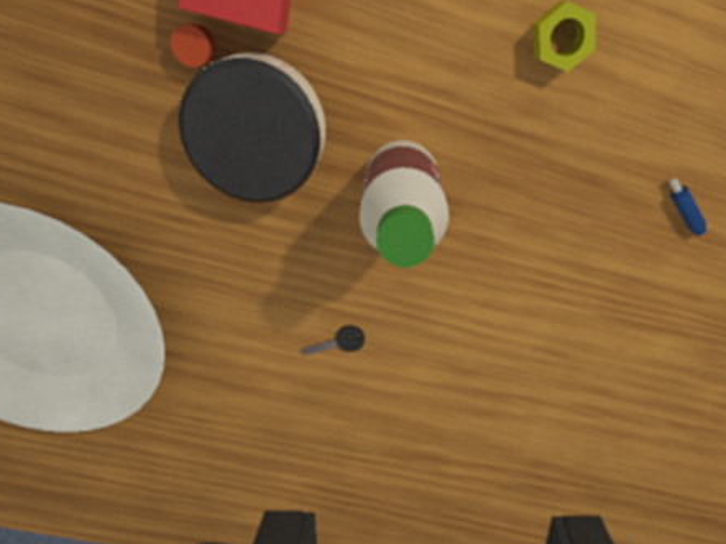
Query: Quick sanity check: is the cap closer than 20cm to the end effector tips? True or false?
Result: False.
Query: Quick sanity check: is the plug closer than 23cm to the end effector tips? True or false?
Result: False.
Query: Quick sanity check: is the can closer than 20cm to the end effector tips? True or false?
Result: False.
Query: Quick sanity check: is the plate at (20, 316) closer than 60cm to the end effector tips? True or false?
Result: True.
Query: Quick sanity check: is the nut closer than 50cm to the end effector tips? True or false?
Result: True.
